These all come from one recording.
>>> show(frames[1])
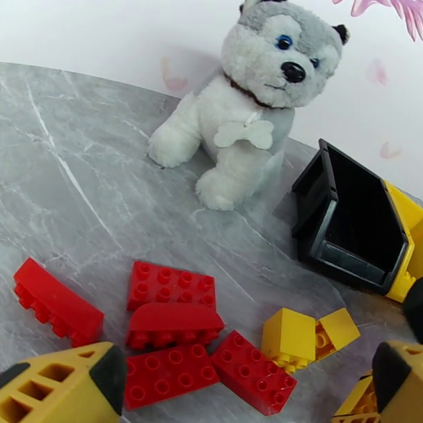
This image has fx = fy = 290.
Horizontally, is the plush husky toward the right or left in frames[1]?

Right.

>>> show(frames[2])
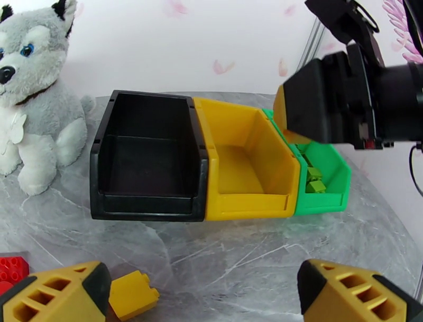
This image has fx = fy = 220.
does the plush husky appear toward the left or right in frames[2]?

Left.

